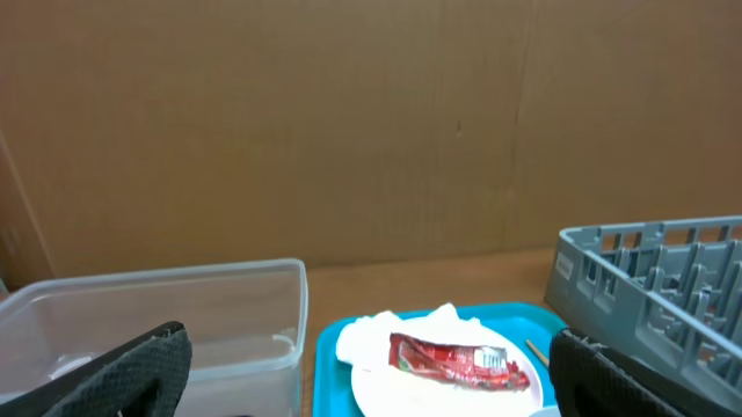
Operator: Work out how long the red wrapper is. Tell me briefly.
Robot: The longest side of the red wrapper is approximately 13.2 cm.
